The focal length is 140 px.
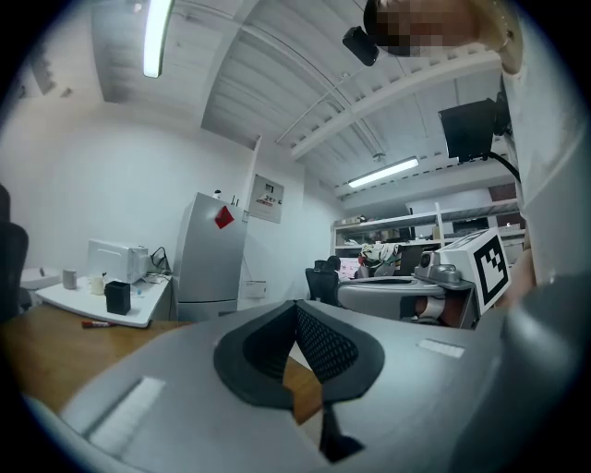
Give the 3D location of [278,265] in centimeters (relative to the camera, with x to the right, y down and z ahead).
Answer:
(-24.1, 42.1, 186.3)

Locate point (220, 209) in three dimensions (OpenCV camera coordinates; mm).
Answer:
(-633, -214, 1071)

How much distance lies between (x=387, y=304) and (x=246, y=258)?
163.4 centimetres

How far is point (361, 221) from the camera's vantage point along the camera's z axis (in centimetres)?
262.6

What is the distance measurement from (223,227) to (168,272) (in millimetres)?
834

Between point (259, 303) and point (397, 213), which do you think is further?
point (397, 213)

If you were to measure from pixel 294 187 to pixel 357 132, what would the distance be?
1304 mm

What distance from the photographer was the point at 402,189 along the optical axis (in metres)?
2.56

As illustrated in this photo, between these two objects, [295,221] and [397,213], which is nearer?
[295,221]

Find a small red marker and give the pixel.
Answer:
(95,324)

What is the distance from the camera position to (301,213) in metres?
2.24

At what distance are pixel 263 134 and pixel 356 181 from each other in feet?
5.68

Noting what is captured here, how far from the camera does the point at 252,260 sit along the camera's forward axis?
1628 millimetres

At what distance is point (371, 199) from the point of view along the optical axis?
10.175 feet

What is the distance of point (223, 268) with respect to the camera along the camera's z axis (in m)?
1.07

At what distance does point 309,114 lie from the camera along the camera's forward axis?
59.75 inches

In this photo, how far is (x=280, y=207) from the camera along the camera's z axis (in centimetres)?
196.6

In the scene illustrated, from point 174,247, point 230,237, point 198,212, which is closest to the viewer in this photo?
point 198,212
